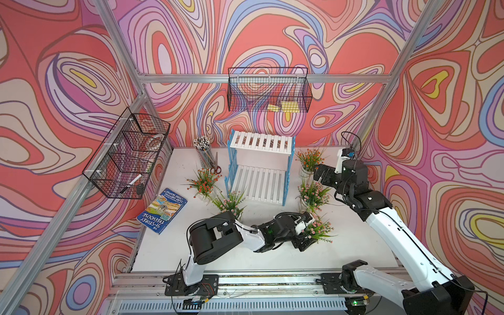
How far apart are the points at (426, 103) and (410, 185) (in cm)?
33.2
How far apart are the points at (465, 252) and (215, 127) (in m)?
1.172
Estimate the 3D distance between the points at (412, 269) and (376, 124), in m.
0.848
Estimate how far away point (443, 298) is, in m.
0.368
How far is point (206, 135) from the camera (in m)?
1.192
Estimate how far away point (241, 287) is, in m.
0.744
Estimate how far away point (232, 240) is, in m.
0.495
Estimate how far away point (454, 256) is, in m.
0.643
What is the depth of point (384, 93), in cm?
96.0
